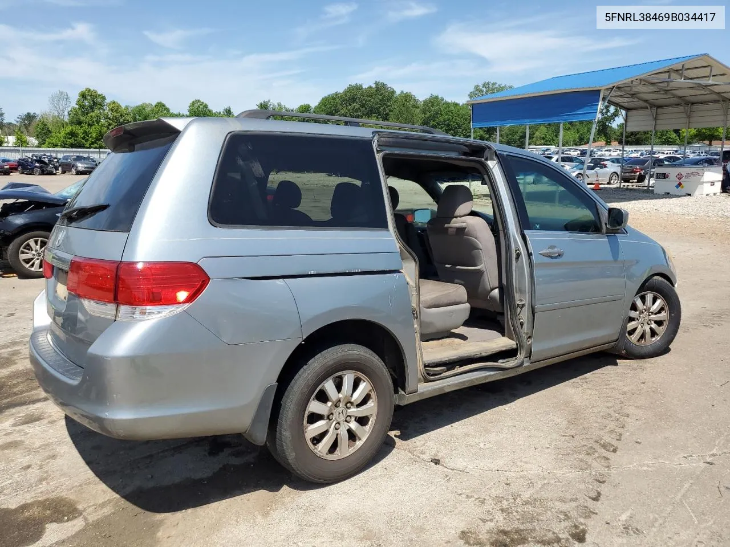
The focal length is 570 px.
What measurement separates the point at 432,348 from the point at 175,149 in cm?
223

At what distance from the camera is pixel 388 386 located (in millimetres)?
3277

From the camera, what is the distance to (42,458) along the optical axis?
3451mm

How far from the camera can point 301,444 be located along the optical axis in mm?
2949

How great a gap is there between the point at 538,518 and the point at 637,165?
35.2 meters

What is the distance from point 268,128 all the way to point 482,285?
87.9 inches

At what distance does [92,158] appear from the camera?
4847 centimetres

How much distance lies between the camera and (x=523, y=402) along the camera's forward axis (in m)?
4.34

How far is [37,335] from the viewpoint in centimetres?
333

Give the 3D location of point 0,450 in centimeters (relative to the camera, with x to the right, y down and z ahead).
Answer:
(-226, 110, 356)

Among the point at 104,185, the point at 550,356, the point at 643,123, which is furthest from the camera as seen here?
the point at 643,123

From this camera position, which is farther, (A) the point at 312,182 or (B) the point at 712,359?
(B) the point at 712,359

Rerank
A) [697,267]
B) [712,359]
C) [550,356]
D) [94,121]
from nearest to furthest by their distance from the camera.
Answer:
[550,356], [712,359], [697,267], [94,121]

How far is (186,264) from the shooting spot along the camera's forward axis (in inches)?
101

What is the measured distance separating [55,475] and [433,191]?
372cm

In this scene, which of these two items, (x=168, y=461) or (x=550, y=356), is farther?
(x=550, y=356)

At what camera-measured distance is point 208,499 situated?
3037mm

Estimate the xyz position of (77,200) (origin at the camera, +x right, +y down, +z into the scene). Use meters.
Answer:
(-1.69, -0.43, 3.39)

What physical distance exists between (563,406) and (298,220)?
101 inches

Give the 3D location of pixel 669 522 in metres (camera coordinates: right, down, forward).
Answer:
(1.51, 1.24, 2.85)

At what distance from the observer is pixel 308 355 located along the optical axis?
2.98m

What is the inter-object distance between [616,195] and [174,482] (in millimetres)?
24851

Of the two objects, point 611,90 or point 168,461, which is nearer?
point 168,461
